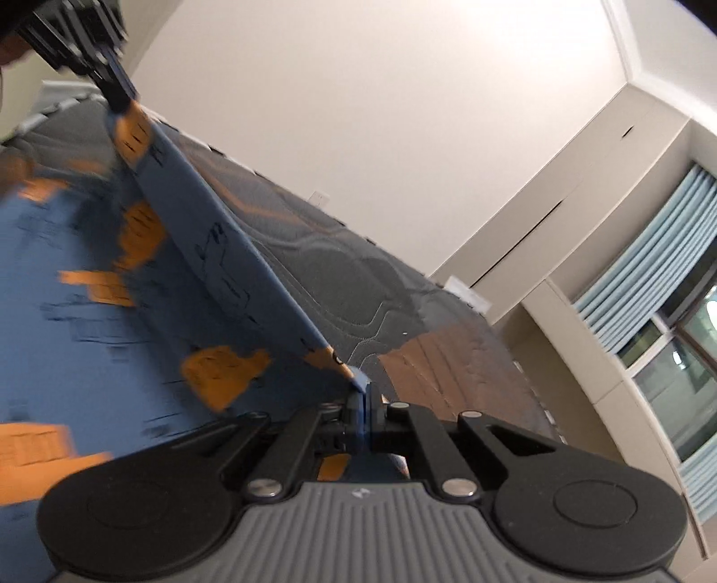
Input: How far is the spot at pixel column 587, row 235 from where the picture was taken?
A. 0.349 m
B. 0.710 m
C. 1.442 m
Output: C
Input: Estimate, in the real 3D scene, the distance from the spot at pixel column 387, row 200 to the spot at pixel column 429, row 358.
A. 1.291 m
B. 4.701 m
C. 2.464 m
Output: A
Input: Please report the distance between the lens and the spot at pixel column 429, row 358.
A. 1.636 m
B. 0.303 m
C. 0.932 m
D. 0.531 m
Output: D
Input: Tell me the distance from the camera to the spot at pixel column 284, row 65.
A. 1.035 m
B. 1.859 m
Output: A
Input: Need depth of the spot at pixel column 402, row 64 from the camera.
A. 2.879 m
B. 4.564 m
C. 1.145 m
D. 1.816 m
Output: C
